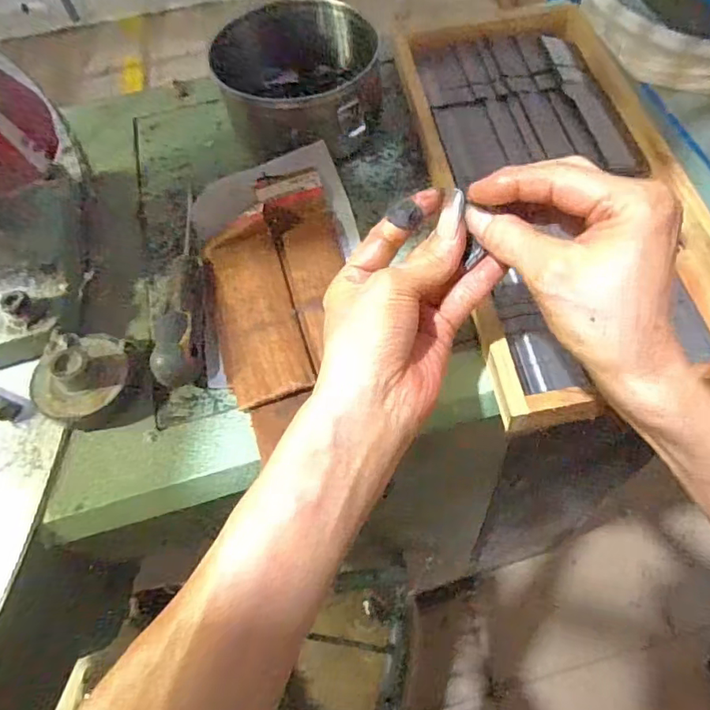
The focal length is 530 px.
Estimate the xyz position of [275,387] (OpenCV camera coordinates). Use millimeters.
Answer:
(-55, 23, 385)

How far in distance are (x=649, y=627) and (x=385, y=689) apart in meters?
1.062

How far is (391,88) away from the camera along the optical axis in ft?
1.811

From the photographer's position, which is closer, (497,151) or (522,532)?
(497,151)

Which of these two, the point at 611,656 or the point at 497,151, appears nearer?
the point at 497,151

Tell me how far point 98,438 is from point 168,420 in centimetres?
4.8

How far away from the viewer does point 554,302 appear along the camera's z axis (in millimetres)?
248

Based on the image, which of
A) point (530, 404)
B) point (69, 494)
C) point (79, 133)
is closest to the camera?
point (530, 404)

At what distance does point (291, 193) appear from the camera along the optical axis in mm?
443

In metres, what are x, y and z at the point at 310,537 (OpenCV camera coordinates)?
(-0.020, 0.086, 0.256)

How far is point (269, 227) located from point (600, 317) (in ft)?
0.918

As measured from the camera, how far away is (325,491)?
0.844ft

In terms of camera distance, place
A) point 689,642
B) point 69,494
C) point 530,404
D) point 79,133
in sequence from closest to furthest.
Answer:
point 530,404 < point 69,494 < point 79,133 < point 689,642

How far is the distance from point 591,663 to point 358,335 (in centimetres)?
151.6

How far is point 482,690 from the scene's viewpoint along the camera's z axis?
1.361m

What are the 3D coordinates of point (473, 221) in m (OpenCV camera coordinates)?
(0.065, -0.073, 0.288)

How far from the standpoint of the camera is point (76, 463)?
38.3cm

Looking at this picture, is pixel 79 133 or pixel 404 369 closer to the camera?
pixel 404 369

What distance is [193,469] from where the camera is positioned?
0.371 m

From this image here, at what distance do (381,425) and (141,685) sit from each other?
15.3 cm

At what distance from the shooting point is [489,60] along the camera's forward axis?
1.732ft

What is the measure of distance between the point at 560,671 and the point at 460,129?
1.449m

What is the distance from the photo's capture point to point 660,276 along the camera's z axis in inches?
9.25
